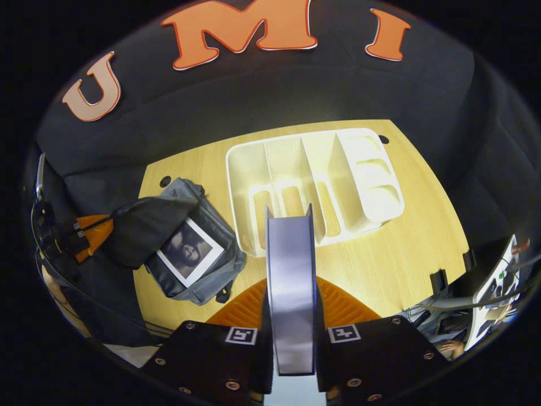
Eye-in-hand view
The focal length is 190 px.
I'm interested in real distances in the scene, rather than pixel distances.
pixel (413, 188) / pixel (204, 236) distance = 25.4 inches
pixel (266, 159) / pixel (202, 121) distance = 12.4 inches
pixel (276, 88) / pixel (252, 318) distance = 22.2 inches
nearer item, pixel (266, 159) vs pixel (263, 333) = Pixel (263, 333)
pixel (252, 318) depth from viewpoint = 3.3 inches
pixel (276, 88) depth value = 16.7 inches
